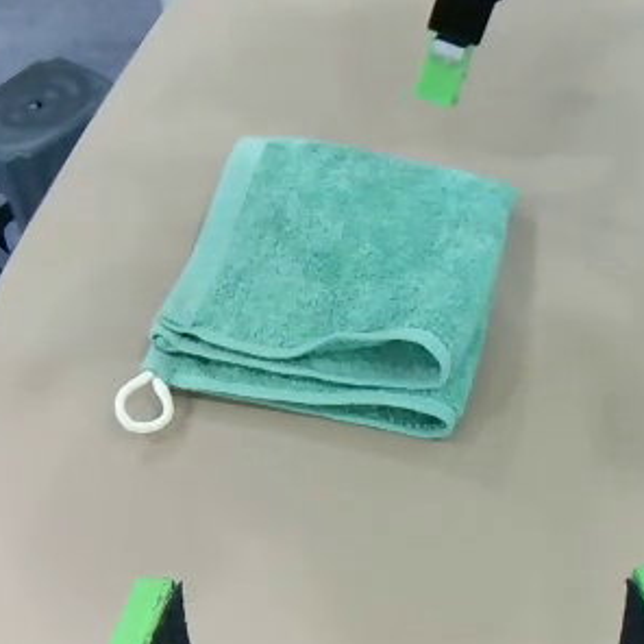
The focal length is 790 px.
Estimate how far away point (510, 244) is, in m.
0.458
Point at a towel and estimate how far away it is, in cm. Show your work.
Pixel: (331, 296)
Edge pixels: (182, 275), (484, 342)
Apparent size = √((484 − 182)² + (342 − 275)²) = 309 px
Actual size ≈ 17.2 cm
Depth = focal length × actual size / apparent size = 790 × 17.2 / 309 = 44.0 cm
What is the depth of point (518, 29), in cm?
60.0
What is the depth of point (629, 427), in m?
0.389
